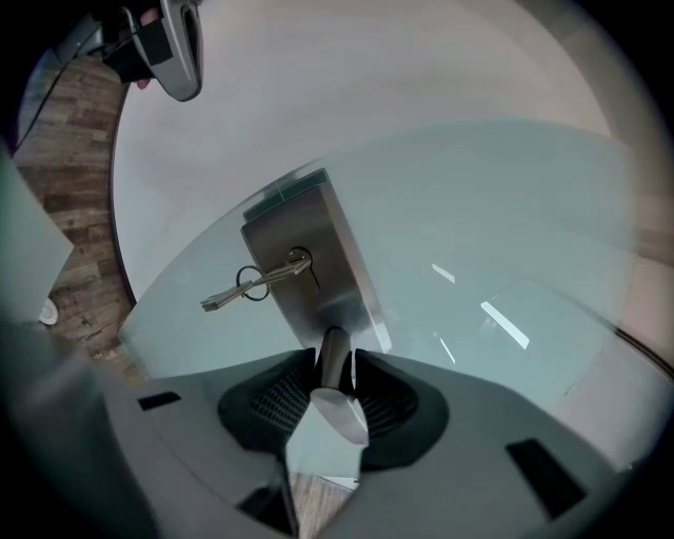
### does the camera sit more than 9 inches from the lock plate at [306, 254]
A) Yes
B) No
B

### If you measured from the camera, would the spot at pixel [347, 285] or the spot at pixel [190, 316] be closer?
A) the spot at pixel [190, 316]
B) the spot at pixel [347, 285]
B

### Checking: how far is the lock plate at [306, 254] from the lever handle at [334, 363]?
A) 3.0 inches
B) 10.0 inches
C) 5.5 inches
D) 1.7 inches
A

### From where this photo was taken, how far away is the spot at pixel [483, 305]?
A) 2.8 inches
B) 5.7 inches
C) 1.4 inches
B

